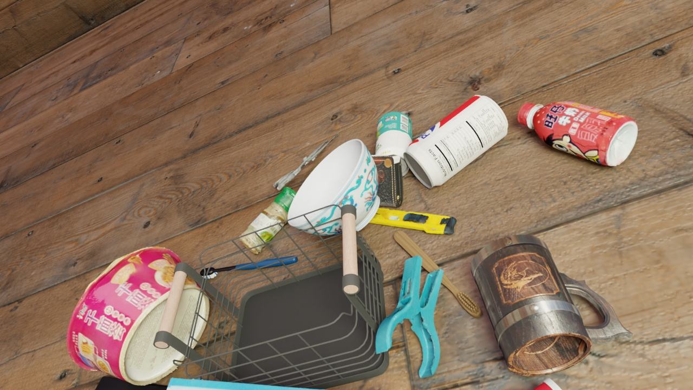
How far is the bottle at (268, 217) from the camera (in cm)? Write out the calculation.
Opposite edges: (295, 193), (246, 247)
True span ≈ 11.2 cm
Apparent span = √((295 - 246)² + (247 - 193)²) = 73 px
Focal length ≈ 500 px
Depth = focal length × true span / apparent span = 500 × 11.2 / 73 = 76.7 cm
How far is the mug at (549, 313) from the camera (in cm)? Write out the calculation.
Opposite edges: (511, 235), (575, 364)
True span ≈ 13.7 cm
Apparent span = √((575 - 511)² + (364 - 235)²) = 144 px
Depth = focal length × true span / apparent span = 500 × 13.7 / 144 = 47.6 cm
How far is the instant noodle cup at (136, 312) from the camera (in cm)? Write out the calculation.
Opposite edges: (71, 315), (208, 315)
True span ≈ 17.6 cm
Apparent span = 208 - 71 = 137 px
Depth = focal length × true span / apparent span = 500 × 17.6 / 137 = 64.2 cm
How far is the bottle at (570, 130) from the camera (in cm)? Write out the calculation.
Opposite edges: (518, 112), (634, 145)
True span ≈ 14.9 cm
Apparent span = √((634 - 518)² + (145 - 112)²) = 121 px
Depth = focal length × true span / apparent span = 500 × 14.9 / 121 = 61.6 cm
